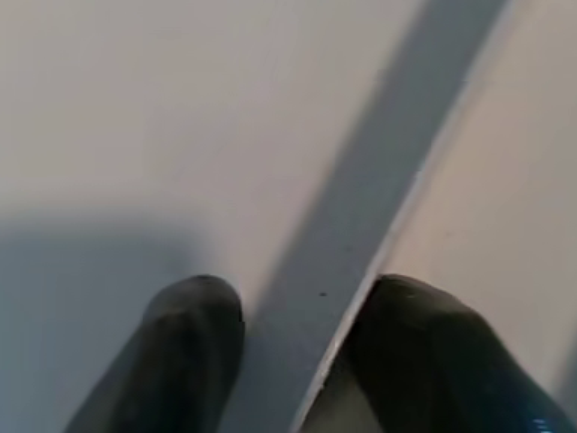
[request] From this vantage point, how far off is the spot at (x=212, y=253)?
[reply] 123 millimetres.
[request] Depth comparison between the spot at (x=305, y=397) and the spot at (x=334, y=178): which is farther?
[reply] The spot at (x=334, y=178).
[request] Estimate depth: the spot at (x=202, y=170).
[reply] 130 millimetres.
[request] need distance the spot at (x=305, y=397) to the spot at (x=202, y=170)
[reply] 56 millimetres.
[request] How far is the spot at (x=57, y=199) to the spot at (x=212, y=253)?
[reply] 41 millimetres.
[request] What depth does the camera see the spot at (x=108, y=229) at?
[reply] 133 millimetres.
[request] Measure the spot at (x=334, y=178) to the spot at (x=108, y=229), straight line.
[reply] 52 millimetres.
